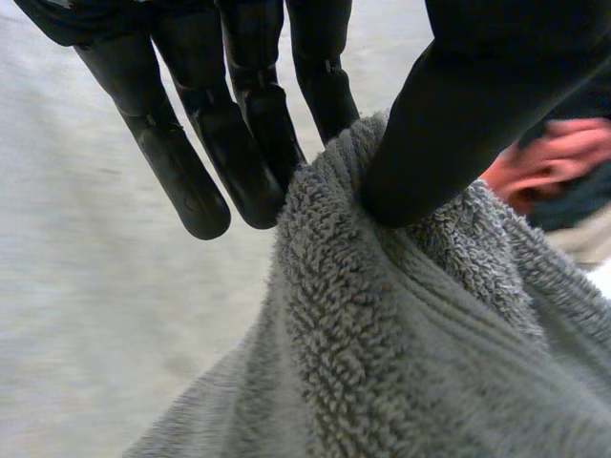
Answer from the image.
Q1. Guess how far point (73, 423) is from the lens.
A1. 50.3 cm

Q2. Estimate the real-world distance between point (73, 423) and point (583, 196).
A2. 73.2 cm

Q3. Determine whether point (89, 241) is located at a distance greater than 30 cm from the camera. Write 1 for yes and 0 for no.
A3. 1

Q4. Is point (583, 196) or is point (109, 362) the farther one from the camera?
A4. point (109, 362)

